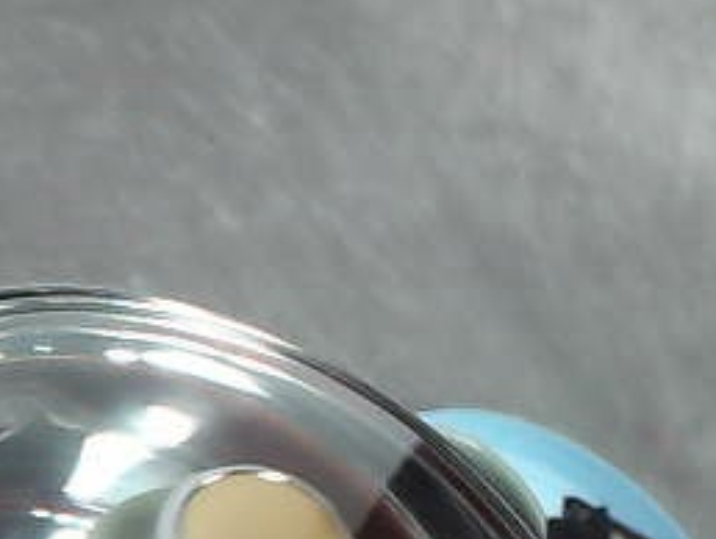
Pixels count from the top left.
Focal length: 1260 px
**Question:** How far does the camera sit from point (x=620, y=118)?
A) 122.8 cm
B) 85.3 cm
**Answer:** B

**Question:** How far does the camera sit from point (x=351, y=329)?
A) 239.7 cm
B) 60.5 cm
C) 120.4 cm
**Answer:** B

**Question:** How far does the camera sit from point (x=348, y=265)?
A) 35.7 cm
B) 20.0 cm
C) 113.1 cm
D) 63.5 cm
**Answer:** D

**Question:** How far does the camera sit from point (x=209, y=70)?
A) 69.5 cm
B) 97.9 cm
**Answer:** A

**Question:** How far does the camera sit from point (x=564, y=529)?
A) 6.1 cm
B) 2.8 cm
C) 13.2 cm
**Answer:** C

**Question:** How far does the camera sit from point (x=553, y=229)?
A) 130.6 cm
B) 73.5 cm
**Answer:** B

